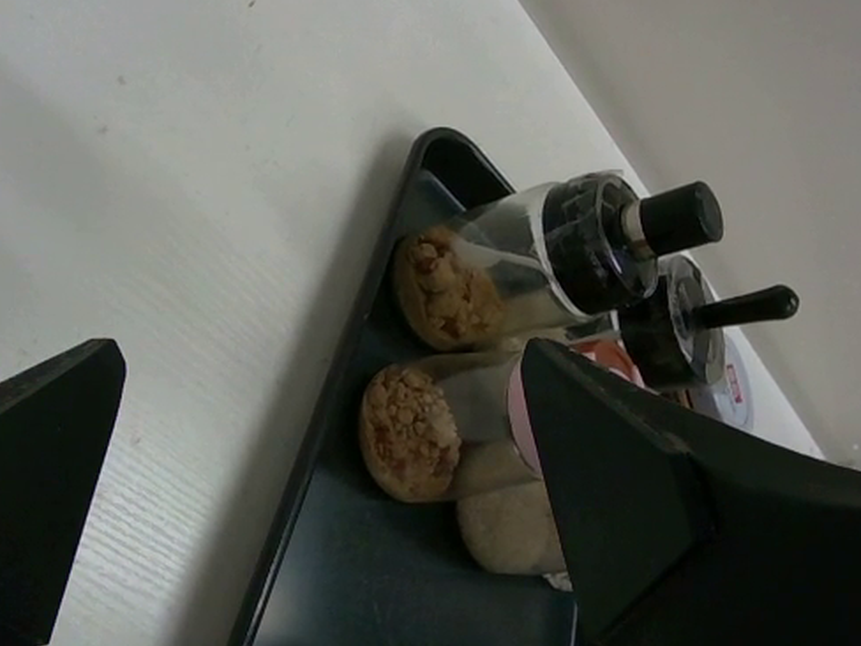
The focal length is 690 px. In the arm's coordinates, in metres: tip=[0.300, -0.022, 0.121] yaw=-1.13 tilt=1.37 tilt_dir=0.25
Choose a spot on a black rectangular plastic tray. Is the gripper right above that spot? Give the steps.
Black rectangular plastic tray: pixel (367, 595)
Going straight down, the gripper lands at: (91, 426)
Gap right in the image ≈ 0.126 m
Gap up in the image ≈ -0.052 m
Image right, in the arm's axes = (cos(yaw), sin(yaw)) = (cos(-1.13), sin(-1.13)) = (0.427, -0.904)
Image up, in the arm's axes = (-sin(yaw), cos(yaw)) = (0.904, 0.427)
Move = gap right × image right + gap up × image up = 0.126 × (0.427, -0.904) + (-0.052) × (0.904, 0.427) = (0.007, -0.136) m
New position = tip + move = (0.300, -0.022) + (0.007, -0.136) = (0.307, -0.158) m
Distance to move = √(0.007² + (-0.136)²) = 0.136 m
Lined up (within 0.02 m)? 0.136 ≥ 0.02, so no
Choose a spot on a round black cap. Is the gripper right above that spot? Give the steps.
Round black cap: pixel (681, 219)
Going straight down, the gripper lands at: (91, 426)
Gap right in the image ≈ 0.153 m
Gap up in the image ≈ 0.079 m
Image right, in the arm's axes = (cos(yaw), sin(yaw)) = (cos(-1.13), sin(-1.13)) = (0.427, -0.904)
Image up, in the arm's axes = (-sin(yaw), cos(yaw)) = (0.904, 0.427)
Move = gap right × image right + gap up × image up = 0.153 × (0.427, -0.904) + 0.079 × (0.904, 0.427) = (0.137, -0.105) m
New position = tip + move = (0.300, -0.022) + (0.137, -0.105) = (0.437, -0.127) m
Distance to move = √(0.137² + (-0.105)²) = 0.173 m
Lined up (within 0.02 m)? 0.173 ≥ 0.02, so no
